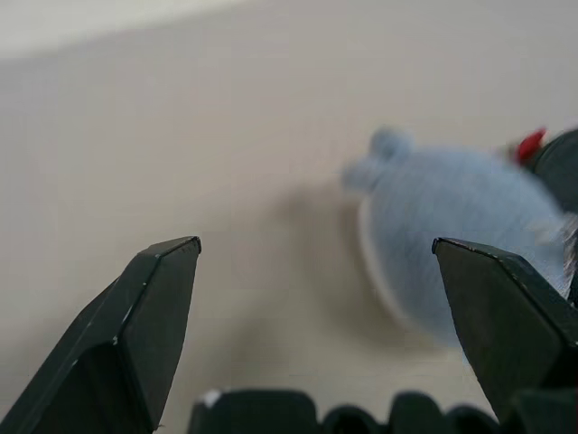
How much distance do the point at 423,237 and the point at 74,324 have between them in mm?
108

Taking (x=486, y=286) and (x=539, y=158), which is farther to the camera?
(x=539, y=158)

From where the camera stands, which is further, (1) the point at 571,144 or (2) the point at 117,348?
(1) the point at 571,144

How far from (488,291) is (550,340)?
0.018 m

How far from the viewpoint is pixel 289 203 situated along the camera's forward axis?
200mm

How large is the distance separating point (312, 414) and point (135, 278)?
43 mm

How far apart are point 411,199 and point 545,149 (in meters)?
0.097

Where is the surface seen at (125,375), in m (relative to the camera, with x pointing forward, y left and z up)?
(0.061, 0.029, -0.027)

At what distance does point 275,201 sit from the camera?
0.204 m

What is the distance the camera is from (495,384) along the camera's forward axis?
7.4 centimetres

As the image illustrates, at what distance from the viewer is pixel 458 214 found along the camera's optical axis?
5.26 inches

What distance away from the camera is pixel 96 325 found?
2.39 inches

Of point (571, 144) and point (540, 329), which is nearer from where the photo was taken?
point (540, 329)

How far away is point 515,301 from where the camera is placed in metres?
0.070

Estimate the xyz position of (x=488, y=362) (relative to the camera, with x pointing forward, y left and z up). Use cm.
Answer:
(7.7, -4.3, -3.1)

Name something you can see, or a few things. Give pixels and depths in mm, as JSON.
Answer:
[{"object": "charm", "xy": [452, 226], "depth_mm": 130}]

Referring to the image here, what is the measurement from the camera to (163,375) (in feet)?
0.239

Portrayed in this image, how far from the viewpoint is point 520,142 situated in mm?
238
